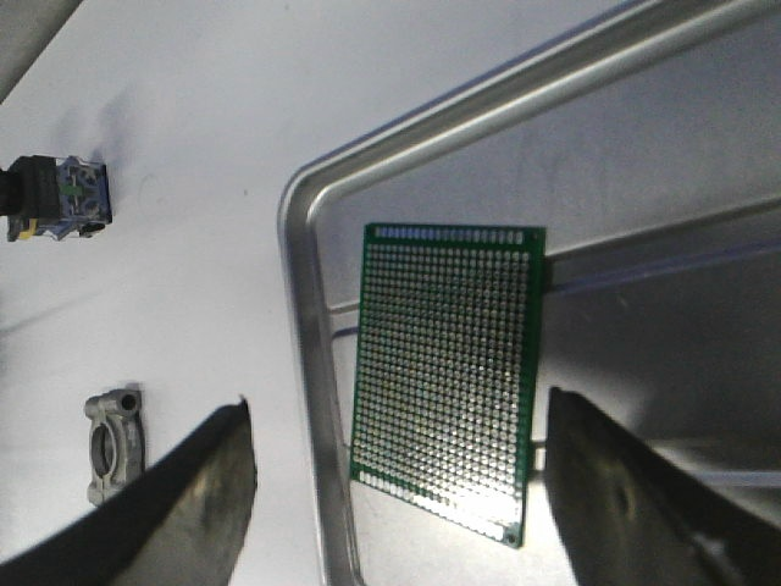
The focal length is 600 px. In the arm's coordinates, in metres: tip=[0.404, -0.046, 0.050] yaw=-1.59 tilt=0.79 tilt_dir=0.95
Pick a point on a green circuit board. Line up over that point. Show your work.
Green circuit board: pixel (452, 293)
Where the gripper would land: (514, 412)
Gap right in the picture ≈ -0.018 m
Gap up in the picture ≈ 0.030 m
Picture right, in the arm's axes = (cos(yaw), sin(yaw)) = (cos(-1.59), sin(-1.59)) = (-0.019, -1.000)
Picture up, in the arm's axes = (-sin(yaw), cos(yaw)) = (1.000, -0.019)
Move = gap right · picture right + gap up · picture up = -0.018 · (-0.019, -1.000) + 0.030 · (1.000, -0.019) = (0.030, 0.017) m
Target = tip + move = (0.404, -0.046) + (0.030, 0.017) = (0.434, -0.029) m
Length of the move = √(0.030² + 0.017²) = 0.034 m
Lined up before the move (within 0.02 m)? 0.034 ≥ 0.02, so no
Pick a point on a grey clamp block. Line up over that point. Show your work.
Grey clamp block: pixel (115, 430)
Where the gripper would land: (514, 412)
Gap right in the picture ≈ -0.206 m
Gap up in the picture ≈ -0.025 m
Picture right, in the arm's axes = (cos(yaw), sin(yaw)) = (cos(-1.59), sin(-1.59)) = (-0.019, -1.000)
Picture up, in the arm's axes = (-sin(yaw), cos(yaw)) = (1.000, -0.019)
Move = gap right · picture right + gap up · picture up = -0.206 · (-0.019, -1.000) + (-0.025) · (1.000, -0.019) = (-0.021, 0.206) m
Target = tip + move = (0.404, -0.046) + (-0.021, 0.206) = (0.383, 0.160) m
Length of the move = √((-0.021)² + 0.206²) = 0.207 m
Lined up before the move (within 0.02 m)? 0.207 ≥ 0.02, so no
